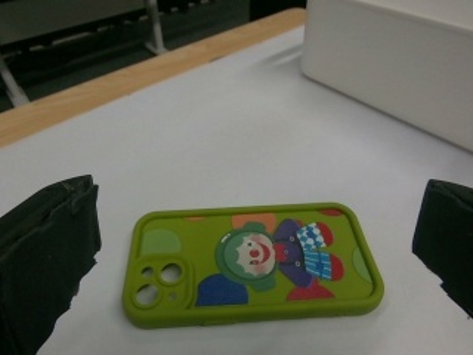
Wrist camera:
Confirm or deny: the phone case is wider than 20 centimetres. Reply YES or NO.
NO
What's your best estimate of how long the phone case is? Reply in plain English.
Judging from the image, the phone case is about 14.8 centimetres long.
